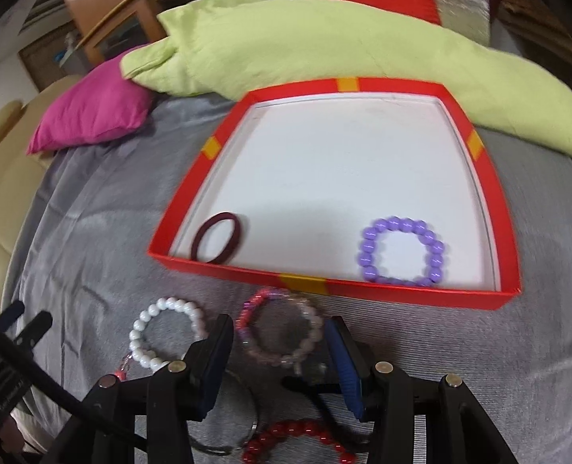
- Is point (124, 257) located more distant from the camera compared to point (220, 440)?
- yes
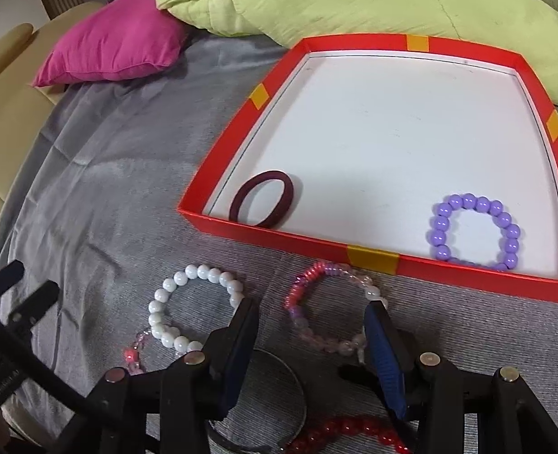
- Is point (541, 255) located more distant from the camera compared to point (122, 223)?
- no
